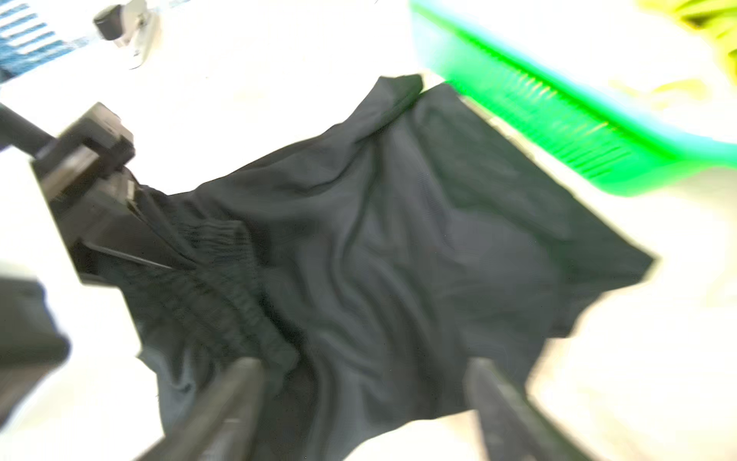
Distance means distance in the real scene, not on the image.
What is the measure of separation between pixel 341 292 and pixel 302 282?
0.037m

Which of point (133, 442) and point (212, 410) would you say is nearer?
point (212, 410)

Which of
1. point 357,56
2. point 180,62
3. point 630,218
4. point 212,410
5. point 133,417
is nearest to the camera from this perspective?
point 212,410

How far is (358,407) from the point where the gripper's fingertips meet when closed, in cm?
11.4

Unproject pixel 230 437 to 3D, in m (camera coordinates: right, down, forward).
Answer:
(-0.041, 0.059, 0.078)

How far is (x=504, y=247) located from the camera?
217 millimetres

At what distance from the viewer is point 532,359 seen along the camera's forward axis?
19.2 centimetres

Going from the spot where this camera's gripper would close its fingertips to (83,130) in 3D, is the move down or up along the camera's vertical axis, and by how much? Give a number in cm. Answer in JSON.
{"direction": "up", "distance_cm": 9.3}

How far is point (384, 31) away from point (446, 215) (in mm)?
329

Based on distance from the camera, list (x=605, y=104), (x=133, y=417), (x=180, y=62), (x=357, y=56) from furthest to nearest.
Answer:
(x=180, y=62), (x=357, y=56), (x=133, y=417), (x=605, y=104)

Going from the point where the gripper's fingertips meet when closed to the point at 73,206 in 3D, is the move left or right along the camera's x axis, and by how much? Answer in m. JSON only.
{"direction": "left", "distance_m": 0.133}

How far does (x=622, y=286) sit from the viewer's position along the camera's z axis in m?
0.211

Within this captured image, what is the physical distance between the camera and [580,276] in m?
0.214

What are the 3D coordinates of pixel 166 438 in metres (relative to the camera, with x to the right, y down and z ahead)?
(-0.048, 0.048, 0.063)

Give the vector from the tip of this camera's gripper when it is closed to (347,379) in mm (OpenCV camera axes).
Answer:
(-14, 55, 99)

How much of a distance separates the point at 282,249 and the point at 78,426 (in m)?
0.201

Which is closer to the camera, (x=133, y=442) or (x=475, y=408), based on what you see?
(x=475, y=408)

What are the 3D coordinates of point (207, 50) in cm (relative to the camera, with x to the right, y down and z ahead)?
(-25.8, -27.4, 42.4)

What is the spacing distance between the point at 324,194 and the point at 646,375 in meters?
0.287

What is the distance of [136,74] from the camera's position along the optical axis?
411 millimetres

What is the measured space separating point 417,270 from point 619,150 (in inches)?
7.08

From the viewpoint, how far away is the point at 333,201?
0.251 metres

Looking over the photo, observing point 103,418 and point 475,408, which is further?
point 103,418

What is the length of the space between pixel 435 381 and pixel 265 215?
0.193 m

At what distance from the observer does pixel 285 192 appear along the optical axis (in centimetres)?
25.3

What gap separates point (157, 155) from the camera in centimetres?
32.8

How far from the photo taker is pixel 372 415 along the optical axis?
183 millimetres
